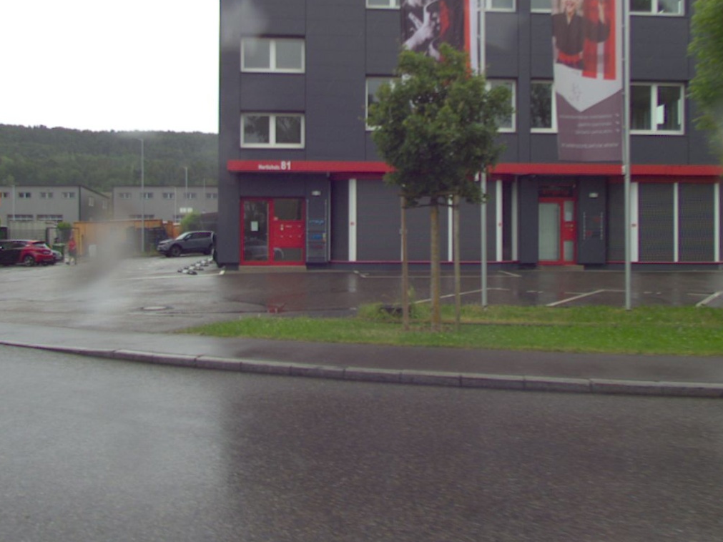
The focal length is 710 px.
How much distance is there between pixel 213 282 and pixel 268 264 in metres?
6.85

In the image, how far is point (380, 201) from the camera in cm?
2363

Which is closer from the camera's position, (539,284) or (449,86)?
(449,86)

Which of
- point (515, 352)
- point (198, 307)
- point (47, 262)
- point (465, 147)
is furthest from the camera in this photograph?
point (47, 262)

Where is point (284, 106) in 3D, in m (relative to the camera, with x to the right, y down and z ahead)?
(-2.59, -5.36, 23.56)

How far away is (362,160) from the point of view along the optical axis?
78.4 ft

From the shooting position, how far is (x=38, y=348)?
9.07 m

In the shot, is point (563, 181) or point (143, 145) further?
point (143, 145)

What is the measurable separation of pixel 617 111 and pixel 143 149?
140 ft

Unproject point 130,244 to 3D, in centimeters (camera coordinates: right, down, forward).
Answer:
(-1695, -186, 5113)

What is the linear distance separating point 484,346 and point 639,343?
1.91m

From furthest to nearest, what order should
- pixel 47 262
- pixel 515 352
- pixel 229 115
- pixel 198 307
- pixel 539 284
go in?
pixel 47 262, pixel 229 115, pixel 539 284, pixel 198 307, pixel 515 352

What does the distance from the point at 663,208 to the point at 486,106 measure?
17.4m

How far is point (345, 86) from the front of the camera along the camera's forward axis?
2383cm

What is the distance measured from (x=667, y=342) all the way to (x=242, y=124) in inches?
681

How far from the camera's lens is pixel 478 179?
390 inches

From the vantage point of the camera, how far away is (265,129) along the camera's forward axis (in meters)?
28.7

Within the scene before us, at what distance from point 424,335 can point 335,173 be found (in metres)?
14.0

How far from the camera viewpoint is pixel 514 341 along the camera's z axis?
29.0ft

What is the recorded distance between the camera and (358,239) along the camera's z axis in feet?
77.4

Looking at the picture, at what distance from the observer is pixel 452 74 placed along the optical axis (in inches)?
379

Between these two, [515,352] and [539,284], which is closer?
[515,352]

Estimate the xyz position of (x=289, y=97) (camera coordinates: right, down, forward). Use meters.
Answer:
(-2.44, -5.64, 23.51)
